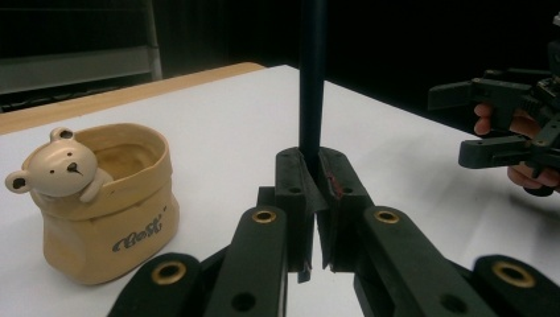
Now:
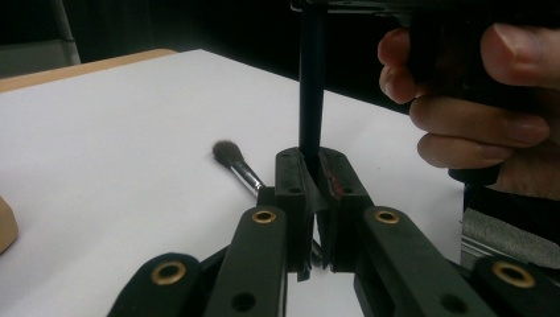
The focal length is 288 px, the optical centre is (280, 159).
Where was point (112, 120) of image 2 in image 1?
[224, 131]
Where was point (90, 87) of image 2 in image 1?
[201, 99]
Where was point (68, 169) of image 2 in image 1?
[198, 173]
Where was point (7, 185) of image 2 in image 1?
hidden
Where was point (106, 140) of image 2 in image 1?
[223, 149]
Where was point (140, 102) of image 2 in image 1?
[244, 115]
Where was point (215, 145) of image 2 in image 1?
hidden
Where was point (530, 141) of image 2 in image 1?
out of view
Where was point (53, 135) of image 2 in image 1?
[181, 141]
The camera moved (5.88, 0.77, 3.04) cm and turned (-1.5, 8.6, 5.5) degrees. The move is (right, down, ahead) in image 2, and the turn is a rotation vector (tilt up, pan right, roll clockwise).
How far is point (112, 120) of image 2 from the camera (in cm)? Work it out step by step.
In image 1: (224, 131)
Lens distortion: small
Without the rotation = (224, 131) rotated by (1.5, -8.6, -5.5) degrees = (174, 130)
Disparity in x = 174 − 112 = 62 px
Pixels from centre = 174 − 280 = -106 px
Depth = (focal length × move right − pixels from centre × move ahead) / disparity = (288 × 5.88 − (-106) × 3.04) / 62 = (1693.44 − (-322.24)) / 62 = 2015.68 / 62 = 32.5 cm
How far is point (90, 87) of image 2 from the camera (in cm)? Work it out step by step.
In image 1: (201, 99)
Lens distortion: small
Without the rotation = (201, 99) rotated by (1.5, -8.6, -5.5) degrees = (145, 98)
Disparity in x = 145 − 90 = 55 px
Pixels from centre = 145 − 280 = -135 px
Depth = (focal length × move right − pixels from centre × move ahead) / disparity = (288 × 5.88 − (-135) × 3.04) / 55 = (1693.44 − (-410.4)) / 55 = 2103.84 / 55 = 38.3 cm
